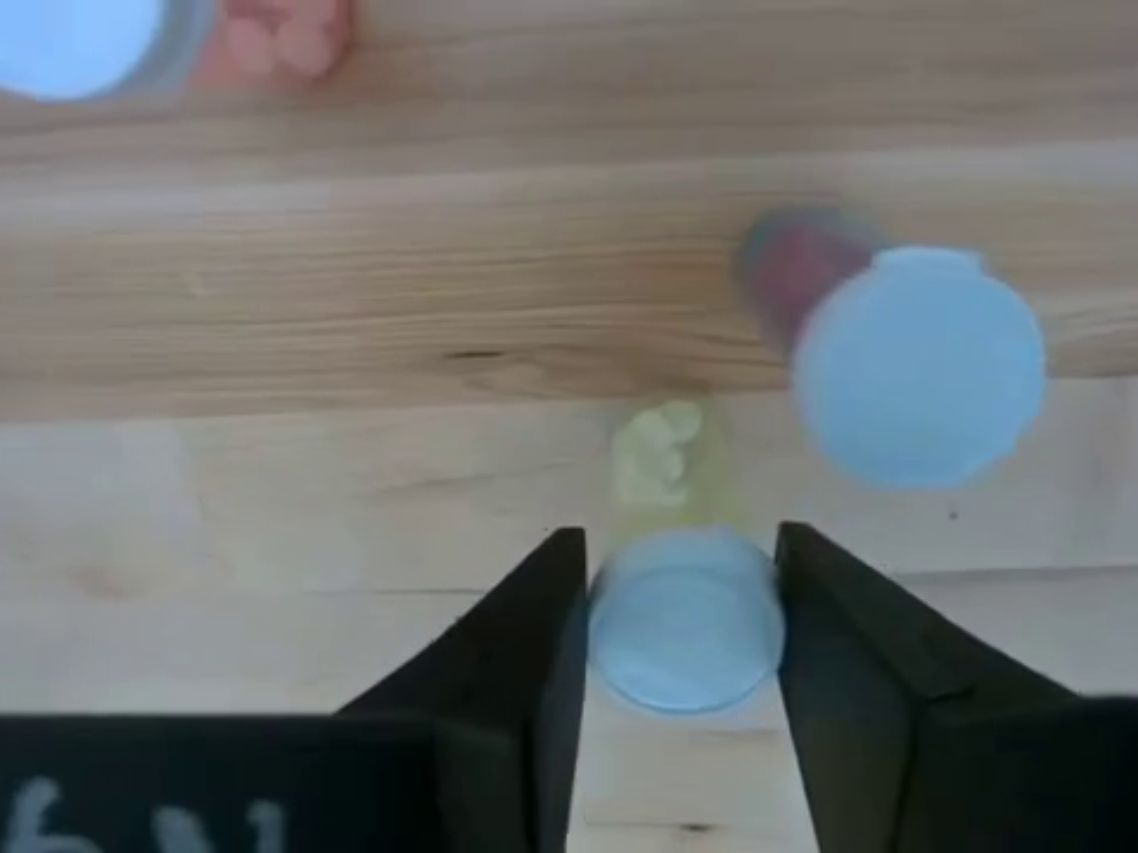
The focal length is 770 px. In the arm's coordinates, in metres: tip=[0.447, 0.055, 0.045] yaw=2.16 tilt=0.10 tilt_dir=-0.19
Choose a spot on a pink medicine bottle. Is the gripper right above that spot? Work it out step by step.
Pink medicine bottle: at (50, 48)
Going straight down, the gripper lands at: (663, 562)
Offset right in the image ≈ -0.060 m
Offset up in the image ≈ 0.065 m
Image right, in the arm's axes = (cos(yaw), sin(yaw)) = (cos(2.16), sin(2.16)) = (-0.556, 0.831)
Image up, in the arm's axes = (-sin(yaw), cos(yaw)) = (-0.831, -0.556)
Move = offset right × image right + offset up × image up = -0.060 × (-0.556, 0.831) + 0.065 × (-0.831, -0.556) = (-0.021, -0.086) m
Goal = tip + move = (0.447, 0.055) + (-0.021, -0.086) = (0.426, -0.031) m
Length of the move = √((-0.021)² + (-0.086)²) = 0.089 m
Lined up (within 0.02 m)? 0.089 ≥ 0.02, so no
